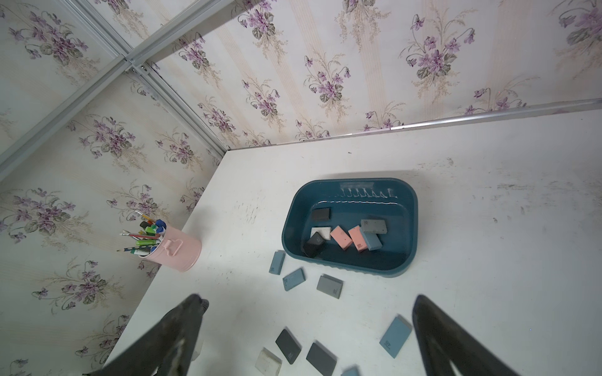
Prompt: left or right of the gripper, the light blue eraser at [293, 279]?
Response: left

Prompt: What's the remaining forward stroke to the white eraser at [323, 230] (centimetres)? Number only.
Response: 30.5

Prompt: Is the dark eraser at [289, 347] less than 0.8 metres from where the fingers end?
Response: Yes

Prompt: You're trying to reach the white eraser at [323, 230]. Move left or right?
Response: right

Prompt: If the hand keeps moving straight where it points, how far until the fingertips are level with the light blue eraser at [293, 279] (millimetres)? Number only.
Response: 241

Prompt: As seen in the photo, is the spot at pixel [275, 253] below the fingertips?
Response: No

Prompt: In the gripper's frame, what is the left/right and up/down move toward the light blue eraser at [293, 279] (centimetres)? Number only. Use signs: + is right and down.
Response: -2.1, 26.0

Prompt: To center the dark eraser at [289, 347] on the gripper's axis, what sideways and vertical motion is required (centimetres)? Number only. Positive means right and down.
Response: -2.5, 30.7

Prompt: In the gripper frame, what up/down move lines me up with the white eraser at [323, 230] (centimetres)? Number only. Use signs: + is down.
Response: 19.3

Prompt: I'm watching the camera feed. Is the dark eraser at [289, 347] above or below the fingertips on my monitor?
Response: Below

